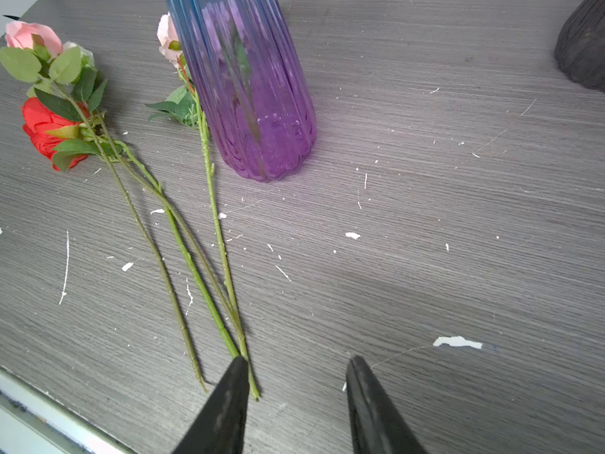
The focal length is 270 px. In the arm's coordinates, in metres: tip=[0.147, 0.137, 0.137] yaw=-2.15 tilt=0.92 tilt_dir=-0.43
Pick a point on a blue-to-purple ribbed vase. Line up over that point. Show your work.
Blue-to-purple ribbed vase: pixel (223, 5)
Where the gripper would land: (329, 357)
Gap right in the picture ~ -0.045 m
Gap up in the picture ~ 0.193 m
Picture right, in the arm's axes = (cos(yaw), sin(yaw)) = (cos(-2.15), sin(-2.15)) = (-0.547, -0.837)
Picture up, in the arm's axes = (-sin(yaw), cos(yaw)) = (0.837, -0.547)
Move = gap right * picture right + gap up * picture up = -0.045 * (-0.547, -0.837) + 0.193 * (0.837, -0.547) = (0.186, -0.068) m
Goal = tip + move = (0.147, 0.137) + (0.186, -0.068) = (0.333, 0.069) m
Length of the move = sqrt(0.186**2 + (-0.068)**2) = 0.198 m
Lined up before moving (within 0.02 m)? 0.198 >= 0.02, so no
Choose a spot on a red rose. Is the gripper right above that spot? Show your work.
Red rose: pixel (43, 121)
Where the gripper would land: (329, 357)
Gap right in the picture ~ -0.317 m
Gap up in the picture ~ 0.234 m
Picture right, in the arm's axes = (cos(yaw), sin(yaw)) = (cos(-2.15), sin(-2.15)) = (-0.547, -0.837)
Picture up, in the arm's axes = (-sin(yaw), cos(yaw)) = (0.837, -0.547)
Move = gap right * picture right + gap up * picture up = -0.317 * (-0.547, -0.837) + 0.234 * (0.837, -0.547) = (0.369, 0.137) m
Goal = tip + move = (0.147, 0.137) + (0.369, 0.137) = (0.516, 0.274) m
Length of the move = sqrt(0.369**2 + 0.137**2) = 0.394 m
Lined up (within 0.02 m)? 0.394 >= 0.02, so no
